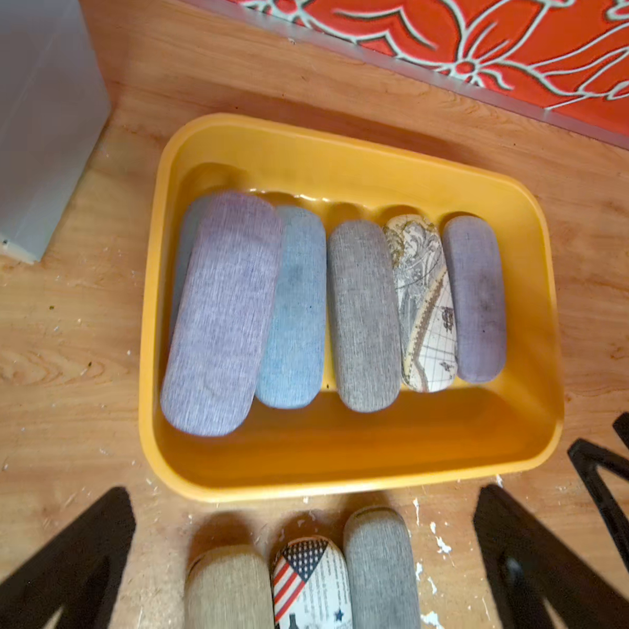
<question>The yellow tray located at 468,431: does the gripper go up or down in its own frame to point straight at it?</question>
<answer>Move the gripper down.</answer>
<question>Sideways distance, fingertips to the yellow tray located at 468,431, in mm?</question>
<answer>Around 167 mm to the right.</answer>
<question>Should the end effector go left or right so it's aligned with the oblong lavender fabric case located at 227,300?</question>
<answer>Left, no doubt.</answer>
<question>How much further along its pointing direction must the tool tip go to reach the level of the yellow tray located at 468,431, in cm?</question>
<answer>19.6 cm in the pointing direction.</answer>
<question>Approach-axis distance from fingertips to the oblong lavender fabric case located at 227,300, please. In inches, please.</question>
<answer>Estimated 6.2 in.</answer>
